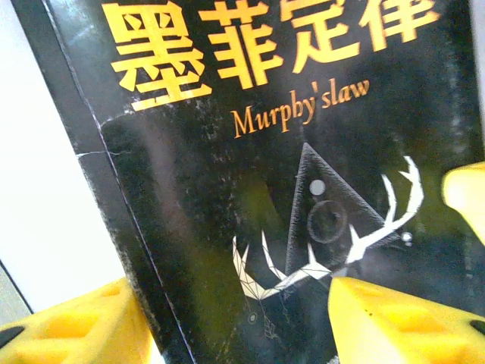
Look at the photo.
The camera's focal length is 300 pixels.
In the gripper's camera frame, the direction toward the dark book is up.
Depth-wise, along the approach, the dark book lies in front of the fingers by 0.9 inches.
